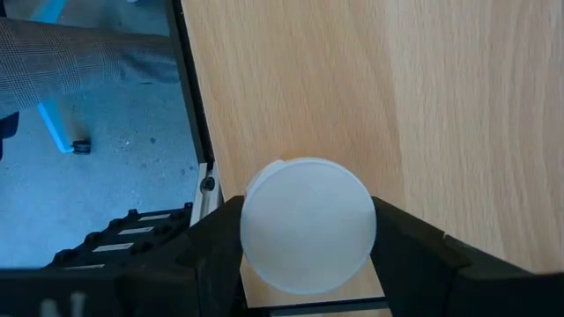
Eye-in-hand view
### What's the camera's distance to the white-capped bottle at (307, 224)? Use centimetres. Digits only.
9

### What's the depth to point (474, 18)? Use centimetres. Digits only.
15

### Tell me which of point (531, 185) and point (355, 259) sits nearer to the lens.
point (355, 259)

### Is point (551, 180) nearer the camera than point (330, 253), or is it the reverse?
point (330, 253)

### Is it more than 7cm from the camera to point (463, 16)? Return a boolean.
True

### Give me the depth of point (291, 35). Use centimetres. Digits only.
16

